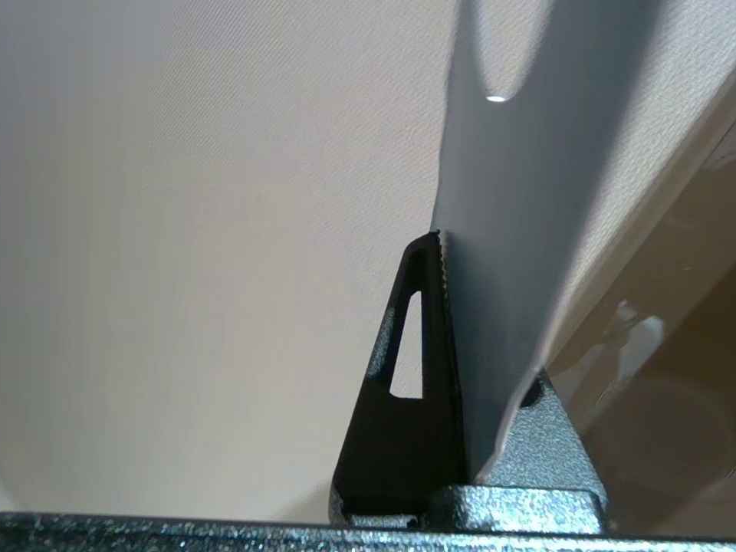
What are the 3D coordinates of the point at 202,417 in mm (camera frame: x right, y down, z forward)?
(-104, 90, 320)

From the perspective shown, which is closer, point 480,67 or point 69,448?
point 480,67

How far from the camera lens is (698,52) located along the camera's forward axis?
103 mm

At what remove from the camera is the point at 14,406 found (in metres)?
0.623

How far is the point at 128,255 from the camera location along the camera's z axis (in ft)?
1.028

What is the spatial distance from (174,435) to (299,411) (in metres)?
0.154

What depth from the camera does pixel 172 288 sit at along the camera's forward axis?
11.51 inches

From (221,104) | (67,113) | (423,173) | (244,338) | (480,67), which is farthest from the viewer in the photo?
(67,113)

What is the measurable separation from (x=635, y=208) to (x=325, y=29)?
0.116 metres

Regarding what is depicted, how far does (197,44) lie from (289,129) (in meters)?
0.061

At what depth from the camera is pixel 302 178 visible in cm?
19.8

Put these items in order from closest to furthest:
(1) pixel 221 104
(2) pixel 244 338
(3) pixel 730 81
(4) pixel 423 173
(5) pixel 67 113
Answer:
(3) pixel 730 81 → (4) pixel 423 173 → (1) pixel 221 104 → (2) pixel 244 338 → (5) pixel 67 113

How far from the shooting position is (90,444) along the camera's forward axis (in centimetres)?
48.3

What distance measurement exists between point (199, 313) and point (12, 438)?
589 millimetres

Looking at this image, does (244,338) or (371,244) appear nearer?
(371,244)

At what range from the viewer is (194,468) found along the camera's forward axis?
0.353 meters

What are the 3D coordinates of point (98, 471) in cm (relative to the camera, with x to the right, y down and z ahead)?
(-26.1, 19.1, 49.4)

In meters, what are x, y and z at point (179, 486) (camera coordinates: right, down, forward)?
(-0.142, 0.159, 0.380)

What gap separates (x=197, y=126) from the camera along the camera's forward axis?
23.1cm

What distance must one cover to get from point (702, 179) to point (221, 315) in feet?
0.743

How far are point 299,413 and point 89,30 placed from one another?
223 mm

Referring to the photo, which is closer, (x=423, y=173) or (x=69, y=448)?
(x=423, y=173)

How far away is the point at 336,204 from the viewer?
0.191 m
